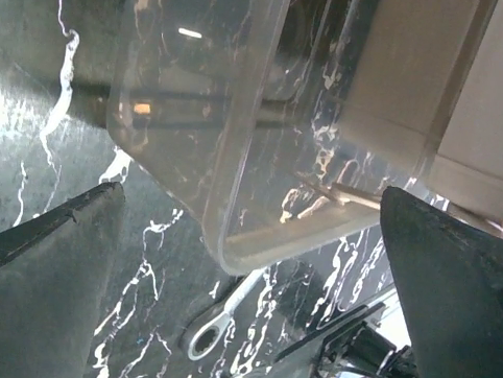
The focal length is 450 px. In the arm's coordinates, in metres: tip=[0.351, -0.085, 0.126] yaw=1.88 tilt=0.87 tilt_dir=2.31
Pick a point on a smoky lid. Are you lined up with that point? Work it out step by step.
Smoky lid: at (220, 53)
Going straight down, the gripper lands at: (228, 181)
Offset right in the image: about 0.018 m
Offset up in the image: about 0.035 m
Image right, in the arm's axes = (cos(yaw), sin(yaw)) = (cos(1.88), sin(1.88)) = (-0.304, 0.953)
Image up, in the arm's axes = (-sin(yaw), cos(yaw)) = (-0.953, -0.304)
Move = offset right * image right + offset up * image up = 0.018 * (-0.304, 0.953) + 0.035 * (-0.953, -0.304) = (-0.039, 0.007) m
Goal = tip + move = (0.351, -0.085) + (-0.039, 0.007) = (0.312, -0.078) m
Length of the move = sqrt((-0.039)^2 + 0.007^2) = 0.040 m
Lined up (within 0.02 m)? 0.040 >= 0.02, so no
